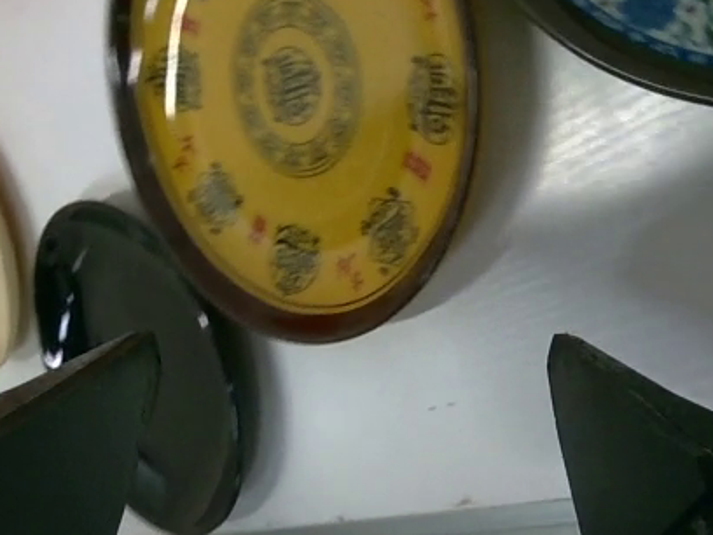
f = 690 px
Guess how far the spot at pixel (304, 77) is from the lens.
Around 204 mm.
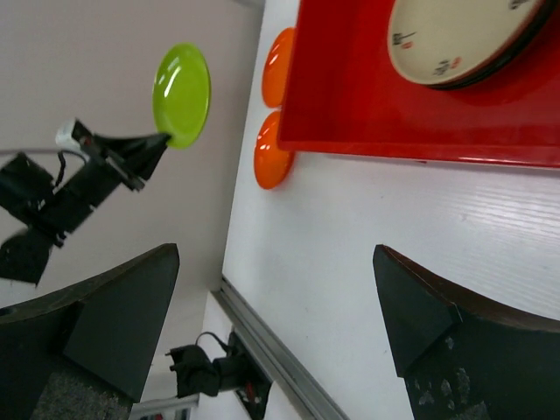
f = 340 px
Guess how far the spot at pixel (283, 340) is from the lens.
Around 581 mm.
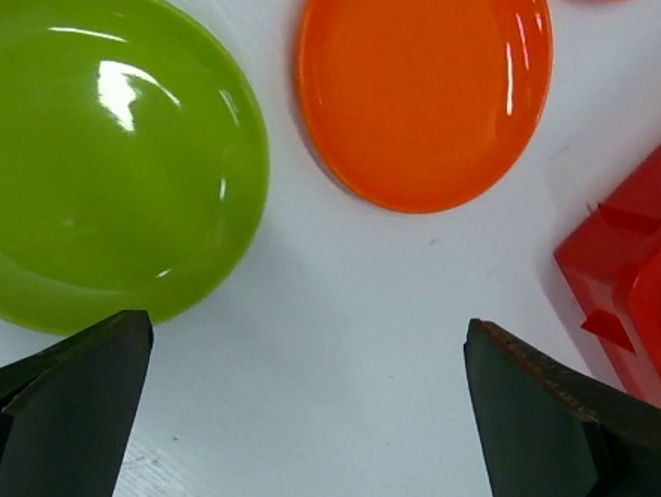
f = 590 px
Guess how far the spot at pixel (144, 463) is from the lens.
Around 307 mm.
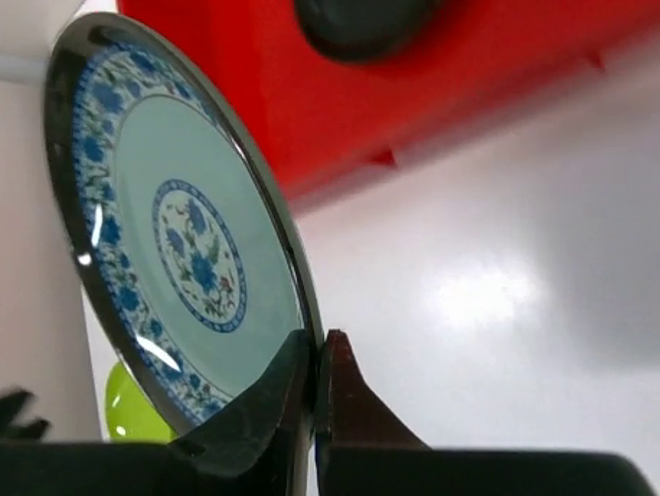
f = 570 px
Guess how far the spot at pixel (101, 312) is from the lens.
Around 237 mm.
